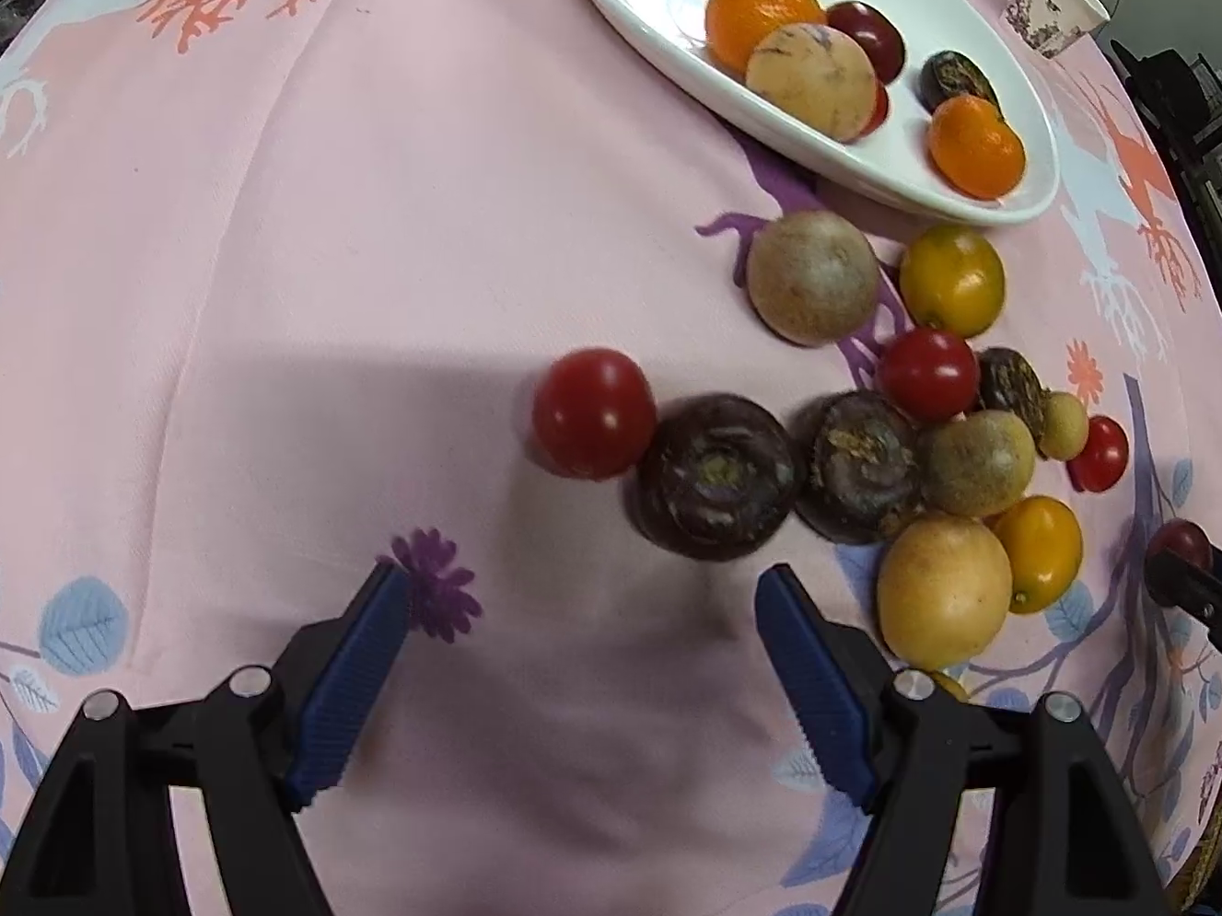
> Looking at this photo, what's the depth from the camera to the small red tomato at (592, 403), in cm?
12.5 cm
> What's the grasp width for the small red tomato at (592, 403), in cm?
2.8 cm
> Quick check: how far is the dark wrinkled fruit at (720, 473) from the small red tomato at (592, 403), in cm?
3.5 cm
